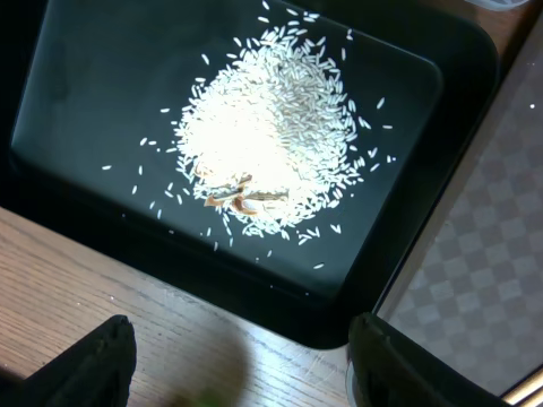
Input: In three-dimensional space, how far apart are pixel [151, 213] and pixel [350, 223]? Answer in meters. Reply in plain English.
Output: About 0.132 m, straight-line.
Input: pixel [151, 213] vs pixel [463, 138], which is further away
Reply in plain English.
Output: Pixel [151, 213] is the farther one.
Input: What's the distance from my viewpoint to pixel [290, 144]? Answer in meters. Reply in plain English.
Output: Depth: 0.224 m.
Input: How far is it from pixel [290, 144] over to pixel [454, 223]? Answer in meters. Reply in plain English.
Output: Approximately 0.112 m.
